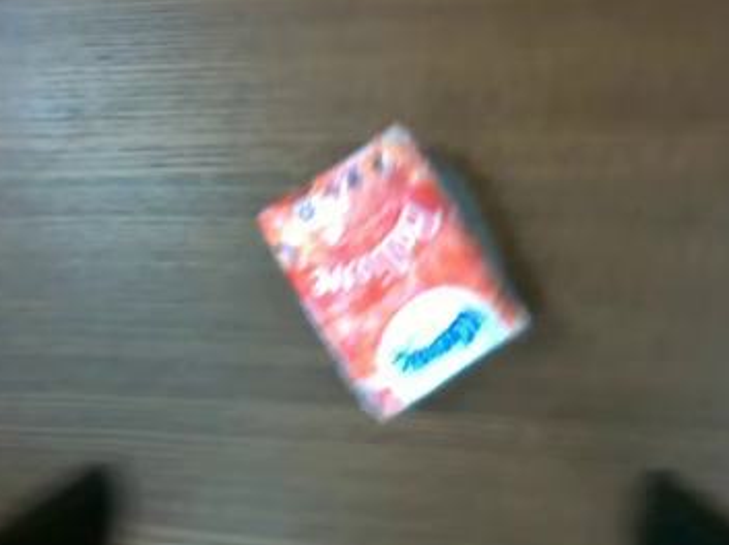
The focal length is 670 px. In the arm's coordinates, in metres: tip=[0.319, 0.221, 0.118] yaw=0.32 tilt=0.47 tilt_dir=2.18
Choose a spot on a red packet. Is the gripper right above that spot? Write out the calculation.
Red packet: pixel (407, 298)
Where the gripper would land: (425, 377)
Gap right in the image: about -0.006 m
Gap up in the image: about 0.023 m
Image right, in the arm's axes = (cos(yaw), sin(yaw)) = (cos(0.32), sin(0.32)) = (0.949, 0.315)
Image up, in the arm's axes = (-sin(yaw), cos(yaw)) = (-0.315, 0.949)
Move = gap right * image right + gap up * image up = -0.006 * (0.949, 0.315) + 0.023 * (-0.315, 0.949) = (-0.013, 0.020) m
Target = tip + move = (0.319, 0.221) + (-0.013, 0.020) = (0.306, 0.241) m
Length of the move = sqrt((-0.013)^2 + 0.020^2) = 0.024 m
Lined up (within 0.02 m)? 0.024 >= 0.02, so no
